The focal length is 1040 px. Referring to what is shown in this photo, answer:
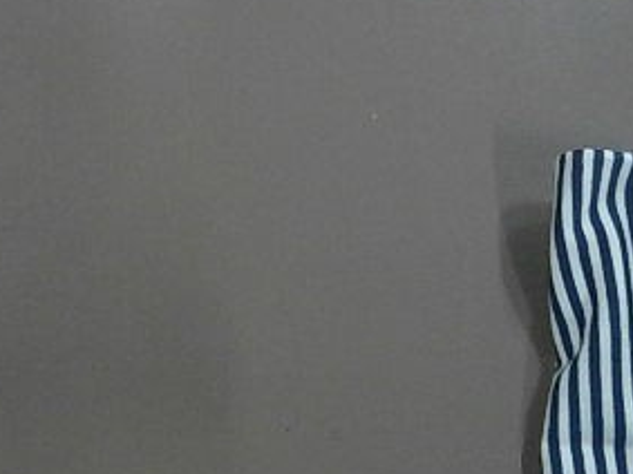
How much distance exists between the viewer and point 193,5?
1.111 feet

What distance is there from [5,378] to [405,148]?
138mm

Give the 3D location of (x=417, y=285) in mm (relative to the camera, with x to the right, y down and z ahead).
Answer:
(31, 15, 314)

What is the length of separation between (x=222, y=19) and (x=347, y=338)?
113 mm

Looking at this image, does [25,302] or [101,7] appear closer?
[25,302]

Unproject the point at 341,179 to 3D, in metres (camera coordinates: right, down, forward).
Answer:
(0.008, -0.018, 0.323)

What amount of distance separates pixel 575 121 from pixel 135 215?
144mm

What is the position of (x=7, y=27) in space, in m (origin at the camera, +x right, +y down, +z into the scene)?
(-0.097, -0.066, 0.331)

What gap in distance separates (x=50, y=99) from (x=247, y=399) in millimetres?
111

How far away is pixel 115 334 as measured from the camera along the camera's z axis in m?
0.301

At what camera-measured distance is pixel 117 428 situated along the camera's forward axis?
11.53 inches

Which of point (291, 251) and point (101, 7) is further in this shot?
point (101, 7)

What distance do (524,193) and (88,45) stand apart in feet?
0.477

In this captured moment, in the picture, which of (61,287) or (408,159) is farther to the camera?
(408,159)

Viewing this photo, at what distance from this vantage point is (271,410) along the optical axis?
29.8 centimetres

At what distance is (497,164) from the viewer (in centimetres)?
33.0

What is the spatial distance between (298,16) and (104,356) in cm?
12.6

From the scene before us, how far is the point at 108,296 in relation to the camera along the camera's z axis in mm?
305

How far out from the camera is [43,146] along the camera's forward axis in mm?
318

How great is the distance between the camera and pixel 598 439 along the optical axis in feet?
0.979

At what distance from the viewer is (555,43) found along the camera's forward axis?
0.346 m
